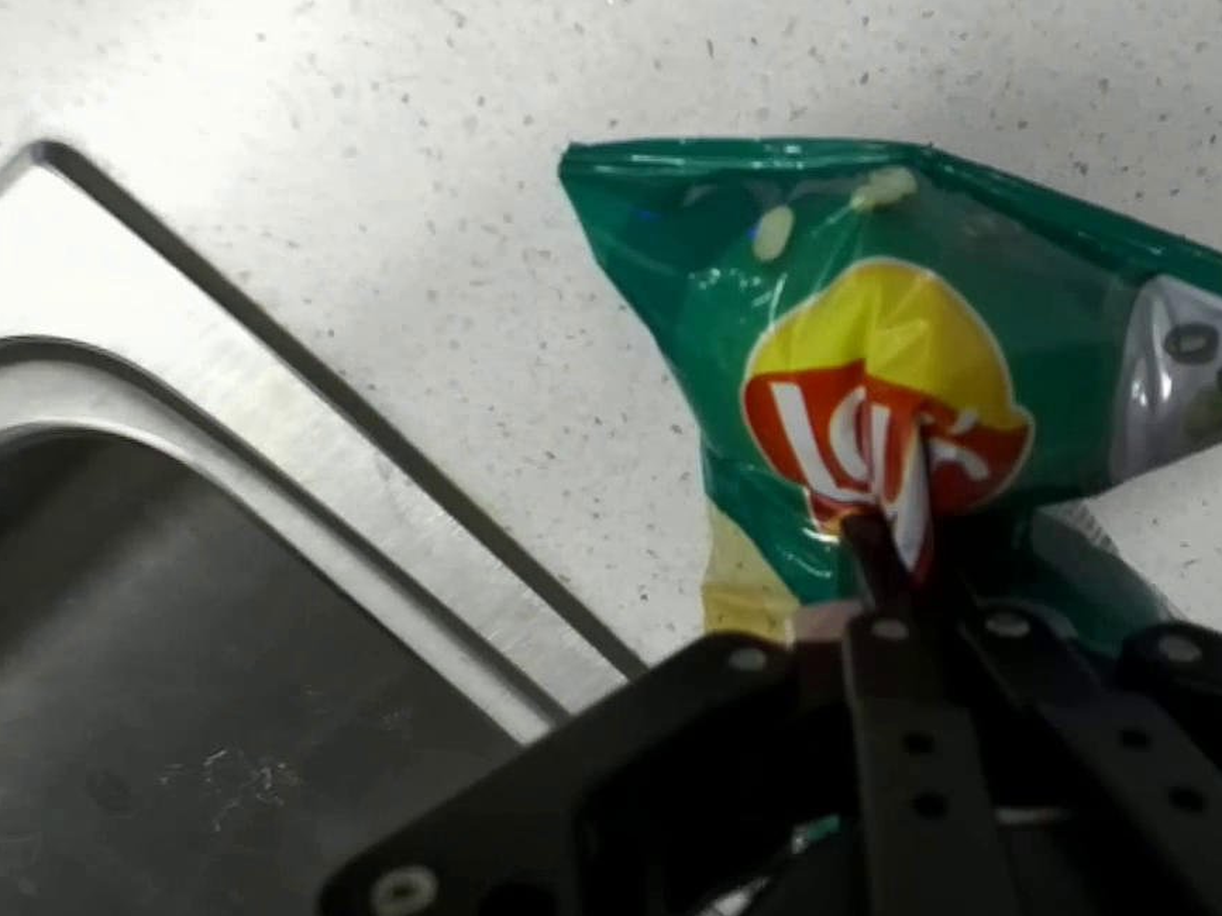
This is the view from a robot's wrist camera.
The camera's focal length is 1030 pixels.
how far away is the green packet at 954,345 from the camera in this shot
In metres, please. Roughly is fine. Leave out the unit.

0.14

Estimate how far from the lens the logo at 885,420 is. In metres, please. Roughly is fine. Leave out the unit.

0.14

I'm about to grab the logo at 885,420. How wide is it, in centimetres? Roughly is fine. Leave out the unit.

4

